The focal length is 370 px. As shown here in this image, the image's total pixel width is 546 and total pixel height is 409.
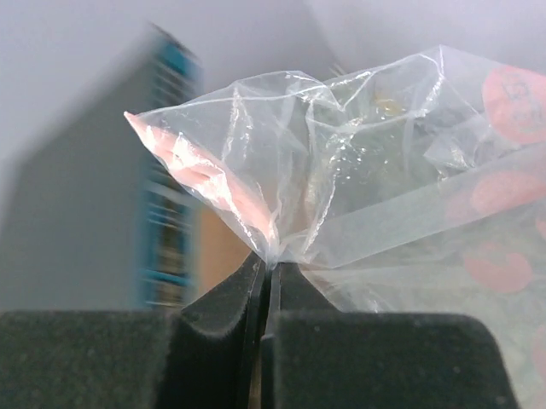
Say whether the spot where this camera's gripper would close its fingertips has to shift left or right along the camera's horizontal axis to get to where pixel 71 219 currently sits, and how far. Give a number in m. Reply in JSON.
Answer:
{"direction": "left", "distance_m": 0.172}

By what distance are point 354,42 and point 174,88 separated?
306mm

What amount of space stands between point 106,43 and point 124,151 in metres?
0.26

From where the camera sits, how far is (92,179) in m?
0.32

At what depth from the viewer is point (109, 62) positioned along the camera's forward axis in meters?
0.50

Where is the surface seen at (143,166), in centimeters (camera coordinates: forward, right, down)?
(27.9, -9.6, -2.8)

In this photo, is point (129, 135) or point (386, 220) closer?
point (386, 220)

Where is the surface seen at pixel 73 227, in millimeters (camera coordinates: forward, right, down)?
(311, -164, 19)

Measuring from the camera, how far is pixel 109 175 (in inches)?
12.07

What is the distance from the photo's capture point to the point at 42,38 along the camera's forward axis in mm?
447

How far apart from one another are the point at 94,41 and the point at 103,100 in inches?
6.10

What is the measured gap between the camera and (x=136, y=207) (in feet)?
0.87

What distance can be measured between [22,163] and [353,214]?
0.48m

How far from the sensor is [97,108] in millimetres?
376

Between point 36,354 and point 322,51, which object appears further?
point 322,51

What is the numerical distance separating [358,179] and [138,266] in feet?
0.56

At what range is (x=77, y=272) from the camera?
282 mm

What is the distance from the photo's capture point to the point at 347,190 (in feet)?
0.39

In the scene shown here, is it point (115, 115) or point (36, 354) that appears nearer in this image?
point (36, 354)

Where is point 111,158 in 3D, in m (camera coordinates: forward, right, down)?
(0.317, -0.136, -0.039)

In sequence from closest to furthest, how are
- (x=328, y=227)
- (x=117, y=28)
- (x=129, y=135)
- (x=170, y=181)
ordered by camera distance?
(x=328, y=227) → (x=170, y=181) → (x=129, y=135) → (x=117, y=28)

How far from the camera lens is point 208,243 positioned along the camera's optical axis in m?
0.29

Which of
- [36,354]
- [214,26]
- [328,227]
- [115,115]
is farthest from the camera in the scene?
[214,26]

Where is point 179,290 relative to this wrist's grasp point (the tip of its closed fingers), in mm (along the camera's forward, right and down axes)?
(99, -62, 39)

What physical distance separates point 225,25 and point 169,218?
1.267 feet

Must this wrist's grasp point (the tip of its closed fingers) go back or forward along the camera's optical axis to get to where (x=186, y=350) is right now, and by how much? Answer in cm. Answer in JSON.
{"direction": "back", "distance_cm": 11.1}

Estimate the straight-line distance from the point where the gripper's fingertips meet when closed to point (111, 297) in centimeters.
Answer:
14.6
